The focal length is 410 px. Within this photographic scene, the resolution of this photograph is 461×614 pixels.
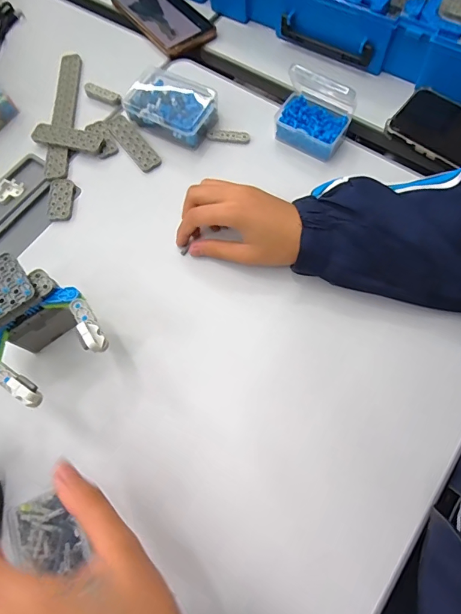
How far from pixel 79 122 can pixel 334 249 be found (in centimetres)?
34.3

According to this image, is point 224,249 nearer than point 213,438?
No

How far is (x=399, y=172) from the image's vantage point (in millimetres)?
443

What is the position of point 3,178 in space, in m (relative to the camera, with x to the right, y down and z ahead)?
(-0.257, -0.146, 0.463)

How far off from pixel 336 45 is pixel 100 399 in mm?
488

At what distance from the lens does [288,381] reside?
37.4 centimetres

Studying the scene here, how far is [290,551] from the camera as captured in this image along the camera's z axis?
0.32m

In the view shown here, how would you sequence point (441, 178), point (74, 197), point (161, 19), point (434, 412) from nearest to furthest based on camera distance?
point (434, 412) → point (441, 178) → point (74, 197) → point (161, 19)

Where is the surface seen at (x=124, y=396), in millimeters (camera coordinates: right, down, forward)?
(-95, 80, 366)

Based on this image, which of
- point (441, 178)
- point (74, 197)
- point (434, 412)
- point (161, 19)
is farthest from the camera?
point (161, 19)

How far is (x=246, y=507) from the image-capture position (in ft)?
1.09

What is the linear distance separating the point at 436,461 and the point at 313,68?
1.541 ft

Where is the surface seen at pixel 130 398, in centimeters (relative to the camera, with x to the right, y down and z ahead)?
(-8.9, 8.1, 36.5)

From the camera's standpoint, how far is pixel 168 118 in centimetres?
45.9

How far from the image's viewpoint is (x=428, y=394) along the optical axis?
352 mm

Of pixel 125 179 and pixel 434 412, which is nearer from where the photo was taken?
pixel 434 412

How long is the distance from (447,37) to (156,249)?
1.244 ft

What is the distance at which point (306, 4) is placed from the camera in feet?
1.53

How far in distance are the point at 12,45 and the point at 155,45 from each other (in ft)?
0.67

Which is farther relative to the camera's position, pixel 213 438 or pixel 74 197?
pixel 74 197

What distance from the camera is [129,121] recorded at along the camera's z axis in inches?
18.75

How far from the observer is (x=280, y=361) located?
379 millimetres

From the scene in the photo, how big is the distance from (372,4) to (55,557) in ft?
2.03
